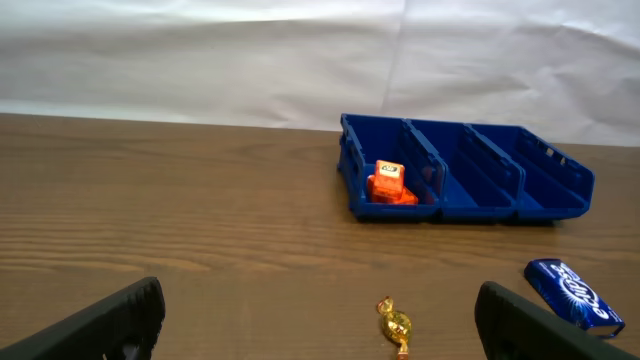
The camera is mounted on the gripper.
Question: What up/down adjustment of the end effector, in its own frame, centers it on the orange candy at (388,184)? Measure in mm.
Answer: 106 mm down.

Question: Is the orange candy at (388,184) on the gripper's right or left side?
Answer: Right.

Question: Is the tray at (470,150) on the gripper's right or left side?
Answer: Right.

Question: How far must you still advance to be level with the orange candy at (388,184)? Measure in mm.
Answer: 285 mm.

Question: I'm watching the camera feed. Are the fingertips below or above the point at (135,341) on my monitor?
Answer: Above.

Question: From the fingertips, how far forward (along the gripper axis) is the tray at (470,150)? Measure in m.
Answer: 0.386 m.

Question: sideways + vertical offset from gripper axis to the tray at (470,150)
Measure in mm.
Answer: 206 mm right, then 98 mm down.

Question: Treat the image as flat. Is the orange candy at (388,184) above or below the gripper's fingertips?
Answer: Above.

